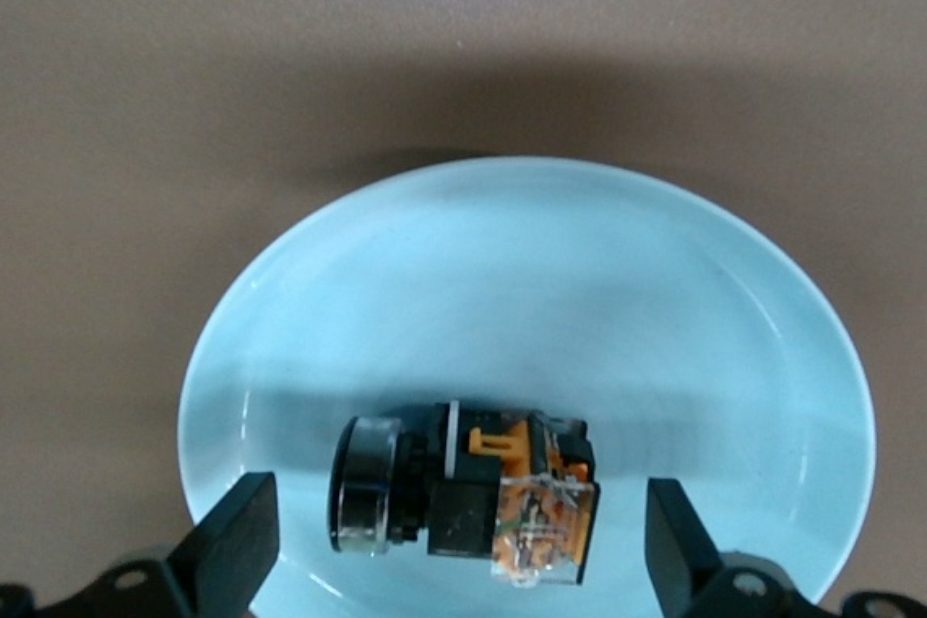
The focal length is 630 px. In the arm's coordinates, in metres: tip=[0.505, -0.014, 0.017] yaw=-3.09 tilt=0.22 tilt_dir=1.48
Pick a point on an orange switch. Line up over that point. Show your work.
Orange switch: pixel (465, 500)
Spot straight below the gripper: (467, 492)
Error right in the picture ≈ 0.000 m
Error up in the picture ≈ 0.004 m
Picture right, in the arm's axes = (cos(yaw), sin(yaw)) = (cos(-3.09), sin(-3.09)) = (-0.999, -0.052)
Picture up, in the arm's axes = (-sin(yaw), cos(yaw)) = (0.052, -0.999)
Move = error right · picture right + error up · picture up = 0.000 · (-0.999, -0.052) + 0.004 · (0.052, -0.999) = (0.000, -0.004) m
New position = tip + move = (0.505, -0.014) + (0.000, -0.004) = (0.505, -0.018) m
Distance to move = √(0.000² + (-0.004)²) = 0.004 m
Lined up before the move (within 0.02 m)? 0.004 < 0.02, so yes
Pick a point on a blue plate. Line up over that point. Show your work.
Blue plate: pixel (666, 292)
Spot straight below the gripper: (467, 492)
Error right in the picture ≈ 0.052 m
Error up in the picture ≈ 0.049 m
Picture right, in the arm's axes = (cos(yaw), sin(yaw)) = (cos(-3.09), sin(-3.09)) = (-0.999, -0.052)
Picture up, in the arm's axes = (-sin(yaw), cos(yaw)) = (0.052, -0.999)
Move = error right · picture right + error up · picture up = 0.052 · (-0.999, -0.052) + 0.049 · (0.052, -0.999) = (-0.049, -0.052) m
New position = tip + move = (0.505, -0.014) + (-0.049, -0.052) = (0.456, -0.066) m
Distance to move = √((-0.049)² + (-0.052)²) = 0.071 m
Lined up before the move (within 0.02 m)? 0.071 ≥ 0.02, so no
